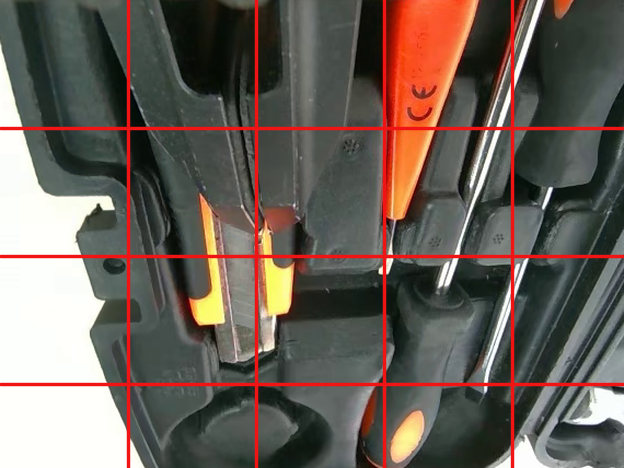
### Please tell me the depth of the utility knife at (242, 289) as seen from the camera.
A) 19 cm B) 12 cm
B

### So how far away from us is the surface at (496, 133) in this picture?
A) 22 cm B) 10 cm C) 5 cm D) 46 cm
B

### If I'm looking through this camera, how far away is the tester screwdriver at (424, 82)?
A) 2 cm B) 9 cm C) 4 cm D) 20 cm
B

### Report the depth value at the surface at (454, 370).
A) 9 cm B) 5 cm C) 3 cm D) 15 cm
D

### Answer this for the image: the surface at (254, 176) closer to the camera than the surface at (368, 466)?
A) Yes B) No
A

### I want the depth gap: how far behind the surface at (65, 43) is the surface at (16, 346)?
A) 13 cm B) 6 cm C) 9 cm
B

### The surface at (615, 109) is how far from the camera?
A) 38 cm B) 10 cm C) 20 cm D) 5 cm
B

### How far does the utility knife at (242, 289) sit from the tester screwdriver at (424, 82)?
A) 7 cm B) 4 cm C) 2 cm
A

